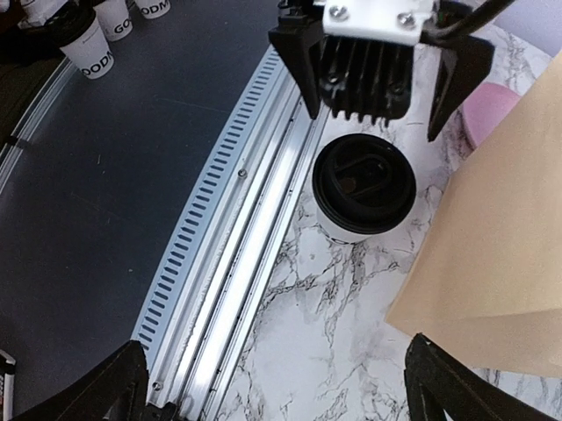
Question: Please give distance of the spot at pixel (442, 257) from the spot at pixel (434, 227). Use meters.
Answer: 0.081 metres

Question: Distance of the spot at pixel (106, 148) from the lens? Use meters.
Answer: 0.399 metres

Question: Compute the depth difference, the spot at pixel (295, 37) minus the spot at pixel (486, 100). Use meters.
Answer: -0.235 metres

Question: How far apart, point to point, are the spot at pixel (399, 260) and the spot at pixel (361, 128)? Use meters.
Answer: 0.180 metres

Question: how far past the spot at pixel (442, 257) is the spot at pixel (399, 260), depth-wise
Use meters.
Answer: 0.081 metres

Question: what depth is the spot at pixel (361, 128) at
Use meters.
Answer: 0.385 metres

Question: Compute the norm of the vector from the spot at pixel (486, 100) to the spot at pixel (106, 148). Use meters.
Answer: 0.601 metres

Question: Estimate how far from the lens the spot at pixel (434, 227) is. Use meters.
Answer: 0.314 metres

